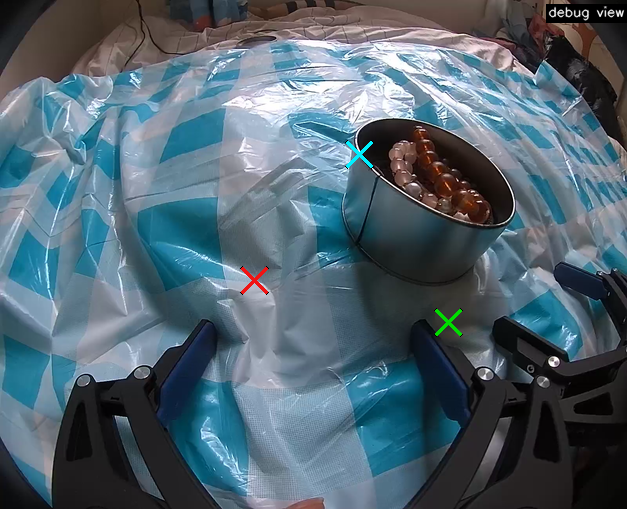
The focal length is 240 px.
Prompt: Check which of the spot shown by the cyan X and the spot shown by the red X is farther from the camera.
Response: The spot shown by the red X

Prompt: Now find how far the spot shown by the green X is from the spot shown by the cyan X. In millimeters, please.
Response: 93 mm

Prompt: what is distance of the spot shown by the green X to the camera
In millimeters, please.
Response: 104 mm

